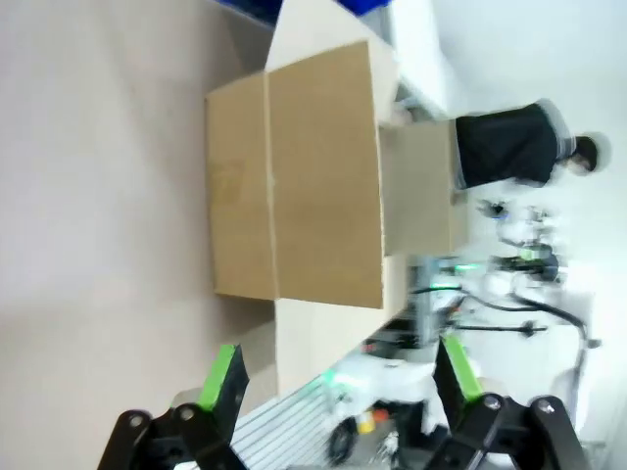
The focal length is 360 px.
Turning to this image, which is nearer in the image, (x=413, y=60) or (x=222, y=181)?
(x=222, y=181)

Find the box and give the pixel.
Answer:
(324, 176)

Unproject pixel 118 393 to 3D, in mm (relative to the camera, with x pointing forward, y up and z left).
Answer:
(306, -158, 202)

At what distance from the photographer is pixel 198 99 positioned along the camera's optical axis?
39.8 centimetres

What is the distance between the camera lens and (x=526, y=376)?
262.9cm

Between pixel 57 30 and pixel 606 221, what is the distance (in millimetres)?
3203

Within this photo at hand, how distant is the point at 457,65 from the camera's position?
7.320 feet

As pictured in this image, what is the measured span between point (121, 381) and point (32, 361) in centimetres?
10.2

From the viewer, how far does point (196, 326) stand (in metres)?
0.40

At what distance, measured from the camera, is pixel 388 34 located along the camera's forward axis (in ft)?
3.21

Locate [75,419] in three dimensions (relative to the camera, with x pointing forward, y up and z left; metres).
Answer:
(0.259, -0.174, 0.231)

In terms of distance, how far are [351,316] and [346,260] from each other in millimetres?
241

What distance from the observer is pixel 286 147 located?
1.109ft

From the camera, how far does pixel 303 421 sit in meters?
0.83

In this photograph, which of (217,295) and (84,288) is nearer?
(84,288)

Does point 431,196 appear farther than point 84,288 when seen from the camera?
Yes

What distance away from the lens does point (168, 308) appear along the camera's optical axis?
0.37 metres

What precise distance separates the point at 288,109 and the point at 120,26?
21.6 cm
